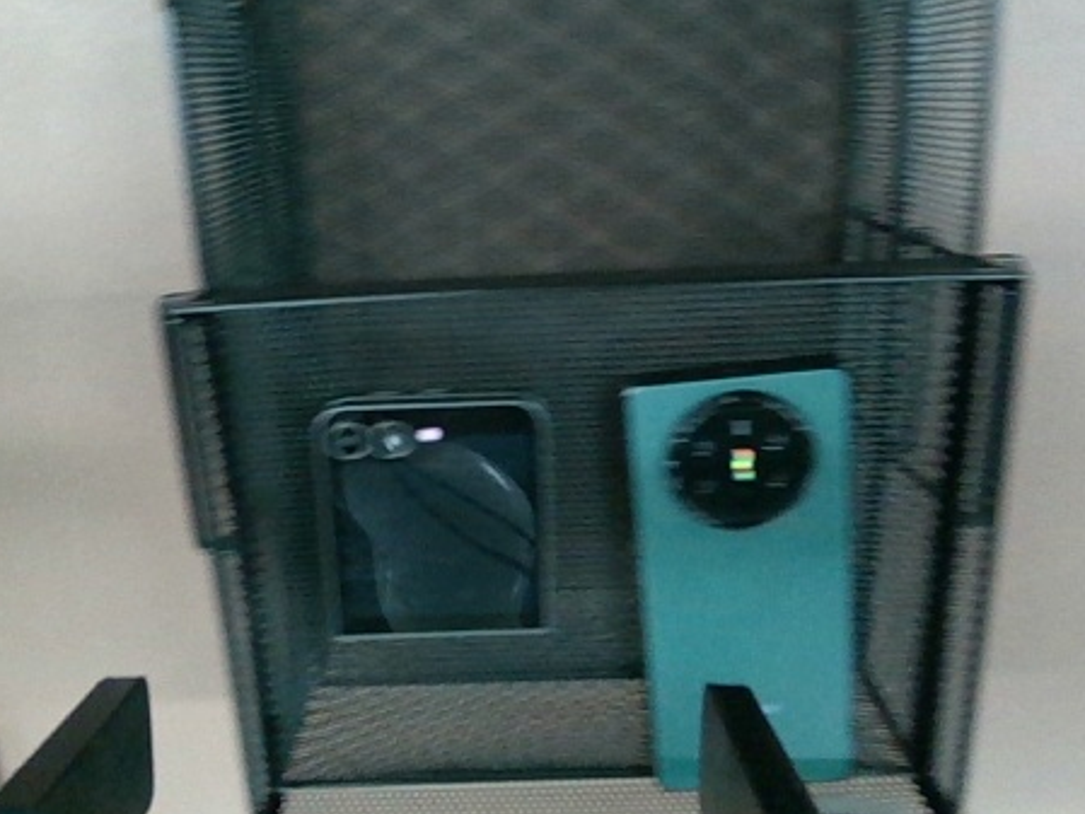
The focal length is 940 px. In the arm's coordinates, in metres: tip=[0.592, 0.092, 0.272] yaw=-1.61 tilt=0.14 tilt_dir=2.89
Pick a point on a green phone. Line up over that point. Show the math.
Green phone: pixel (743, 580)
Going straight down, the gripper lands at: (470, 445)
Offset right in the picture ~ 0.087 m
Offset up in the picture ~ -0.046 m
Picture right, in the arm's axes = (cos(yaw), sin(yaw)) = (cos(-1.61), sin(-1.61)) = (-0.039, -0.999)
Picture up, in the arm's axes = (-sin(yaw), cos(yaw)) = (0.999, -0.039)
Move = offset right * picture right + offset up * picture up = 0.087 * (-0.039, -0.999) + (-0.046) * (0.999, -0.039) = (-0.049, -0.085) m
New position = tip + move = (0.592, 0.092) + (-0.049, -0.085) = (0.543, 0.007) m
Distance to move = sqrt((-0.049)**2 + (-0.085)**2) = 0.098 m
Lined up before the move (within 0.02 m)? 0.098 >= 0.02, so no
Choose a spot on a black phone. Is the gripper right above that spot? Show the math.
Black phone: pixel (433, 520)
Going straight down, the gripper lands at: (470, 445)
Offset right in the picture ~ -0.012 m
Offset up in the picture ~ -0.025 m
Picture right, in the arm's axes = (cos(yaw), sin(yaw)) = (cos(-1.61), sin(-1.61)) = (-0.039, -0.999)
Picture up, in the arm's axes = (-sin(yaw), cos(yaw)) = (0.999, -0.039)
Move = offset right * picture right + offset up * picture up = -0.012 * (-0.039, -0.999) + (-0.025) * (0.999, -0.039) = (-0.025, 0.013) m
New position = tip + move = (0.592, 0.092) + (-0.025, 0.013) = (0.567, 0.105) m
Distance to move = sqrt((-0.025)**2 + 0.013**2) = 0.028 m
Lined up (within 0.02 m)? 0.028 >= 0.02, so no
